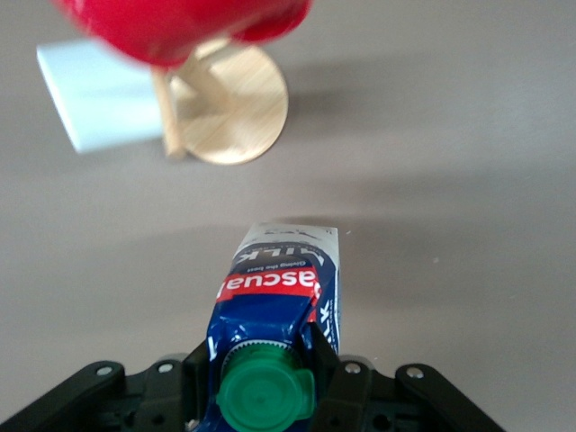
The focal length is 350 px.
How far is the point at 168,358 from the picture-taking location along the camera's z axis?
119 millimetres

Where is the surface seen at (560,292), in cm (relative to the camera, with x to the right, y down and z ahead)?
(30.7, 8.2, 39.5)

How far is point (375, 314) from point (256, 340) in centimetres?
30.2

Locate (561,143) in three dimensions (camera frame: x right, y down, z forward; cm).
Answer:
(28.9, -8.2, 36.9)

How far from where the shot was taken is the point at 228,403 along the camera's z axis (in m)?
0.119

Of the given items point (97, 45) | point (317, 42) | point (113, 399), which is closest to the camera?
point (113, 399)

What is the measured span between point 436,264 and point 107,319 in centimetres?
38.8

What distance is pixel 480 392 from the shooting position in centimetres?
41.6

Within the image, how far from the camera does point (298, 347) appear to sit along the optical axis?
13.1 cm

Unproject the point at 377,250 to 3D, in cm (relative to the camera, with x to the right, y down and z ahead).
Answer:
(9.7, 3.4, 39.1)

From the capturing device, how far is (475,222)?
38.4 centimetres

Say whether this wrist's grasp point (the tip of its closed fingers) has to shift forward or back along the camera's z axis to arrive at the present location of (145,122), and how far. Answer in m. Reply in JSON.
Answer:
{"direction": "forward", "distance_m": 0.067}

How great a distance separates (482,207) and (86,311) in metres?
0.470

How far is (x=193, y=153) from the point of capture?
373mm

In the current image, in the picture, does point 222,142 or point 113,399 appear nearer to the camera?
point 113,399

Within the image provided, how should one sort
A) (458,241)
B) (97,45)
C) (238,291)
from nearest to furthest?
(238,291)
(97,45)
(458,241)

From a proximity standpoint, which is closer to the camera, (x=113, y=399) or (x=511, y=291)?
(x=113, y=399)

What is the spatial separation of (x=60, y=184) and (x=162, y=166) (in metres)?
0.118

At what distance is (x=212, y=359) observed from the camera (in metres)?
0.127

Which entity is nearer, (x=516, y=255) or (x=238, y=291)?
(x=238, y=291)

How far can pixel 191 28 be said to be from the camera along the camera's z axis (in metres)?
0.103

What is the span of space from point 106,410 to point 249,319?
0.052m

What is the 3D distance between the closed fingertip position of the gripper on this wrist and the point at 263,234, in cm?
7.6

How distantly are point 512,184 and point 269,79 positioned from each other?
28.4cm

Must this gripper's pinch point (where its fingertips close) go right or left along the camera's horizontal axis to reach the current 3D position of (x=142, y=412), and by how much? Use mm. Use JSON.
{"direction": "left", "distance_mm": 28}

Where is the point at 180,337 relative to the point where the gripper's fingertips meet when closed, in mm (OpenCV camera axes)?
(-121, 77, 248)

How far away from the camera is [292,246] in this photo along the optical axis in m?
0.194
